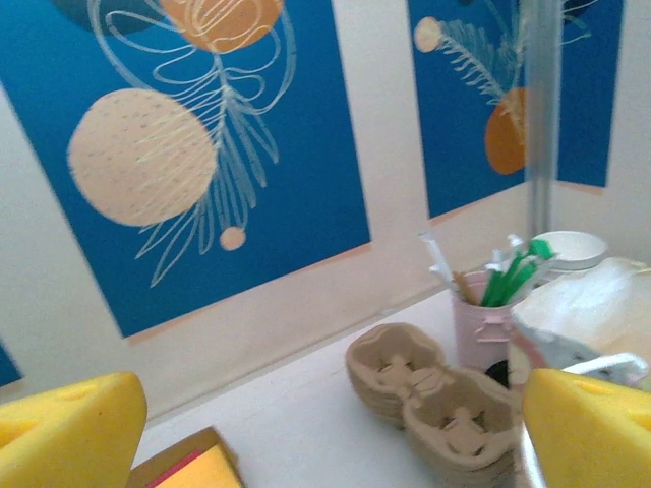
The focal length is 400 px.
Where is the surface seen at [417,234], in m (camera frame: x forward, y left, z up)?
(0.741, -0.169, 0.017)

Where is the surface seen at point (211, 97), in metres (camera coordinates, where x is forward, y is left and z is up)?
(0.525, 0.152, 0.193)

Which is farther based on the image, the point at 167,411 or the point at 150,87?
the point at 167,411

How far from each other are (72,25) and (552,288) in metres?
0.542

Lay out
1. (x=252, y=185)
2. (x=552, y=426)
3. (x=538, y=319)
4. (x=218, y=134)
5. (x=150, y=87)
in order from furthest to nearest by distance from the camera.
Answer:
(x=252, y=185), (x=218, y=134), (x=150, y=87), (x=538, y=319), (x=552, y=426)

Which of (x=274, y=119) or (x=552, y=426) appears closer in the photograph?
(x=552, y=426)

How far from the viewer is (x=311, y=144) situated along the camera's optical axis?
605 millimetres

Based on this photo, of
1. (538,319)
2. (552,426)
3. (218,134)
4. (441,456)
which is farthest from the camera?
(218,134)

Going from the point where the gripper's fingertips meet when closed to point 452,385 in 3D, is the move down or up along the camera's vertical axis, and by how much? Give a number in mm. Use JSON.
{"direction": "down", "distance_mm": 122}

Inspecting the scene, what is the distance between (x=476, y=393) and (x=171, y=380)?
1.451 ft

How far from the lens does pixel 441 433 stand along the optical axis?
426mm

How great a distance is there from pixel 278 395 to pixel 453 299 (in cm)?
28.5

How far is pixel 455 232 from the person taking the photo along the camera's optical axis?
78.0 cm

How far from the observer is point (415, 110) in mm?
665

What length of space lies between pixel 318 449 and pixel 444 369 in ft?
0.595

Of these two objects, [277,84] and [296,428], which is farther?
[277,84]

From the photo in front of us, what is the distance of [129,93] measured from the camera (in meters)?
0.484

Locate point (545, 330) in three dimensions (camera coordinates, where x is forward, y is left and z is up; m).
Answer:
(0.213, -0.118, -0.047)

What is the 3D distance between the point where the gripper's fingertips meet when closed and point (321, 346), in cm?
60.4

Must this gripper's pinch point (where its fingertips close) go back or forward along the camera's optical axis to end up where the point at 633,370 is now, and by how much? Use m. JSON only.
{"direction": "forward", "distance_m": 0.080}

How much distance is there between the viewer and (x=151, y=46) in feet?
1.575

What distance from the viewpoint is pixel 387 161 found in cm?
66.9

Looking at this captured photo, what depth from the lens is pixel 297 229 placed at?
0.634m

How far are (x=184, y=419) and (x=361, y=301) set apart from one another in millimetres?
345

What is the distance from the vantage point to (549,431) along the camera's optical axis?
83 millimetres

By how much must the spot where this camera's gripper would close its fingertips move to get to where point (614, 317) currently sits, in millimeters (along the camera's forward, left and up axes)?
(170, -191, -15)

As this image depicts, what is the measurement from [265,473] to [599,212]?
28.44 inches
